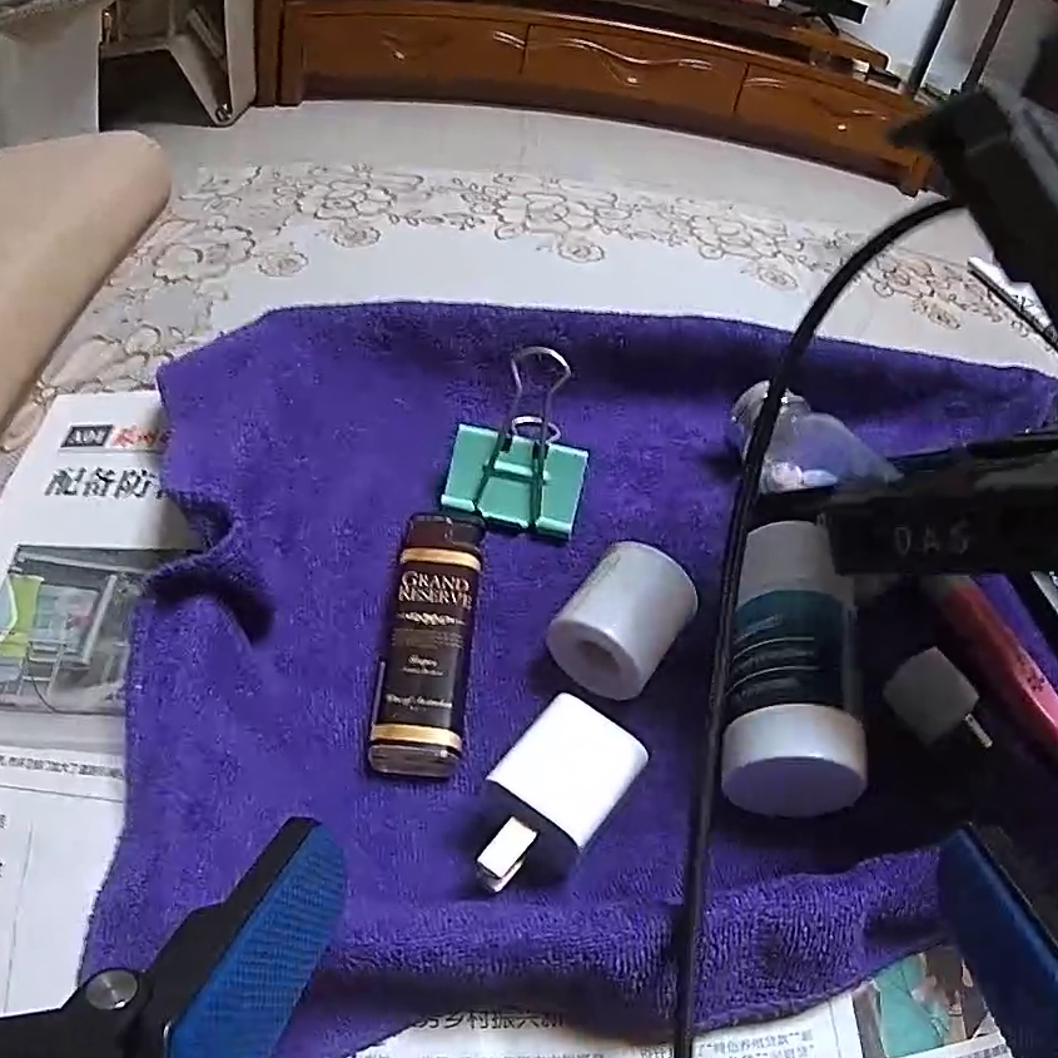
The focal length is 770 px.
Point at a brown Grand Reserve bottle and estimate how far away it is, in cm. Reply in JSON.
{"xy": [420, 691], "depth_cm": 18.5}
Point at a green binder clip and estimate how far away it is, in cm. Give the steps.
Pixel: (511, 476)
Opposite edges: (467, 424), (586, 453)
Apparent size = sqrt((586 - 467)**2 + (453 - 424)**2) = 122 px
True size ~ 3.8 cm
Distance = focal length * true size / apparent size = 770 * 3.8 / 122 = 24.0 cm
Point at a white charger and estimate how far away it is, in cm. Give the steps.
Pixel: (574, 764)
Opposite edges: (483, 885), (605, 717)
Apparent size = sqrt((605 - 483)**2 + (885 - 717)**2) = 208 px
True size ~ 4.6 cm
Distance = focal length * true size / apparent size = 770 * 4.6 / 208 = 17.0 cm
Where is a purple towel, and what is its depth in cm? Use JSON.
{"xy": [316, 425], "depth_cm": 22.8}
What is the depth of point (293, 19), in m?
1.291
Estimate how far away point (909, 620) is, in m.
0.251
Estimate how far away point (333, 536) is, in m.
0.217
